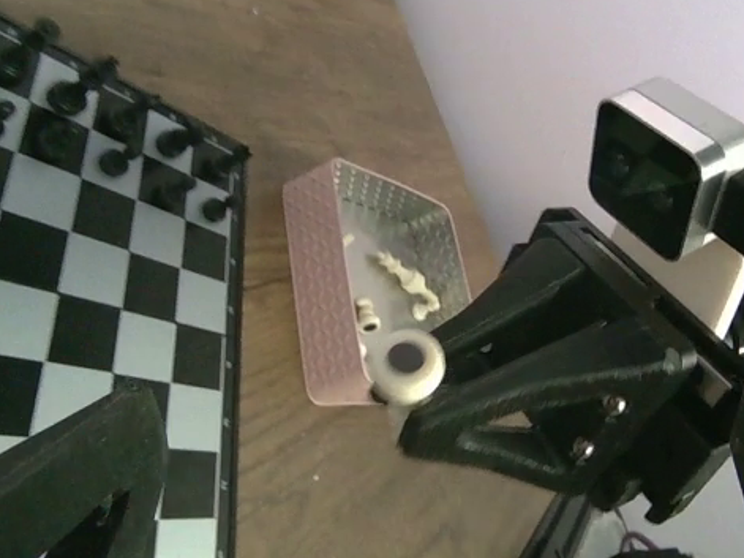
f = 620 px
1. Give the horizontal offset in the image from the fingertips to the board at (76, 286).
17.6 cm left
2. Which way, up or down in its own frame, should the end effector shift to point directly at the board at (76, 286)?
down
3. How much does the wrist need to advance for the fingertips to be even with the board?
17.5 cm
